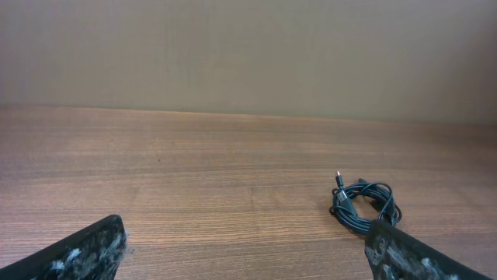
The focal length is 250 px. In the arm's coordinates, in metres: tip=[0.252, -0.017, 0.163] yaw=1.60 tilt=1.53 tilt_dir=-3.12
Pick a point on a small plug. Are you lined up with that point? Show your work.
Small plug: pixel (345, 202)
Where the gripper would land if it went straight down: below the image
Offset right in the image ≈ 0.151 m
Offset up in the image ≈ 0.197 m
Image right, in the arm's axes = (cos(yaw), sin(yaw)) = (cos(1.60), sin(1.60)) = (-0.029, 1.000)
Image up, in the arm's axes = (-sin(yaw), cos(yaw)) = (-1.000, -0.029)
Move = offset right · image right + offset up · image up = 0.151 · (-0.029, 1.000) + 0.197 · (-1.000, -0.029) = (-0.201, 0.145) m
Target = tip + move = (0.252, -0.017) + (-0.201, 0.145) = (0.051, 0.128) m
Length of the move = √((-0.201)² + 0.145²) = 0.248 m
Lined up (within 0.02 m)? 0.248 ≥ 0.02, so no
